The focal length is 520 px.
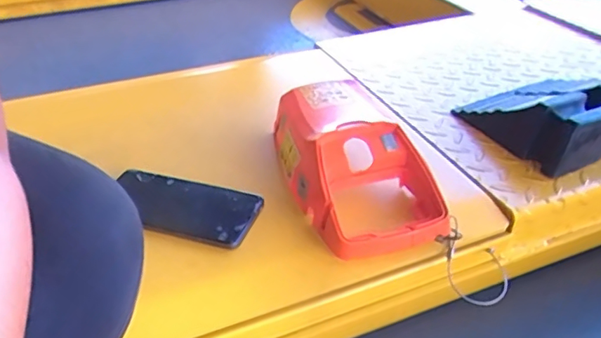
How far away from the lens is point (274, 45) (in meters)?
1.476

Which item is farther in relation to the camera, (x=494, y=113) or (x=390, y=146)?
(x=494, y=113)

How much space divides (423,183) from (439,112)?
0.208 m

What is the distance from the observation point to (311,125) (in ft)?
1.851

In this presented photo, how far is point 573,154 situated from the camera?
1.854 feet

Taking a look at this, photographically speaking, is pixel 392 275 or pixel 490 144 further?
pixel 490 144

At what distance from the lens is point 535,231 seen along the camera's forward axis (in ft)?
1.778

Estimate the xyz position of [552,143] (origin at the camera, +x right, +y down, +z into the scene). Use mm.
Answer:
(277, -28, 573)

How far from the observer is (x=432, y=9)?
143.7 centimetres

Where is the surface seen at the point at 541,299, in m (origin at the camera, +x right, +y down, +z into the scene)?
(0.309, 0.168, 0.669)

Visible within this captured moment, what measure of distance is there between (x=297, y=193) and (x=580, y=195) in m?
0.292

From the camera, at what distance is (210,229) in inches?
19.65

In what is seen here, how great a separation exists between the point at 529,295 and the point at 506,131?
0.714ft

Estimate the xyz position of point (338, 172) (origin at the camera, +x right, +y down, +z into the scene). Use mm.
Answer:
(39, 3, 526)

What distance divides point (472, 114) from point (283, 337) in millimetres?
364

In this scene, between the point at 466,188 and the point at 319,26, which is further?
the point at 319,26

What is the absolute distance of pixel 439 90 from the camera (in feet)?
2.437

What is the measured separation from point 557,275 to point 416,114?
0.286m

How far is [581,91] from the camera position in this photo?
1.976 feet

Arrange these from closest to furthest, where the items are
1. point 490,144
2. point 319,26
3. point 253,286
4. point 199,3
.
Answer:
point 253,286, point 490,144, point 319,26, point 199,3

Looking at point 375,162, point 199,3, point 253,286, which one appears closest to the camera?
point 253,286

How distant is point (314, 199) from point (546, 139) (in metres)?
0.278

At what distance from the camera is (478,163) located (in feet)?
1.939
